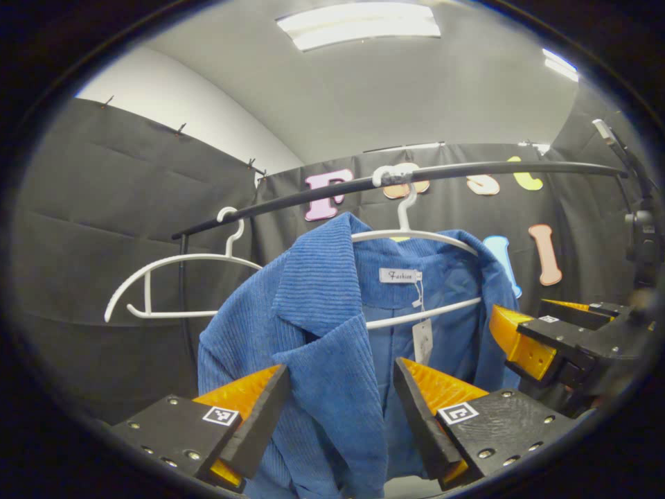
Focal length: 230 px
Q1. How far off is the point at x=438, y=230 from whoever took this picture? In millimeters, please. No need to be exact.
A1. 863 mm

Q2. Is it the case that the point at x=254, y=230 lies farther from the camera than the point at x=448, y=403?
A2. Yes

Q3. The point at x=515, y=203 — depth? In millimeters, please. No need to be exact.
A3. 715 mm

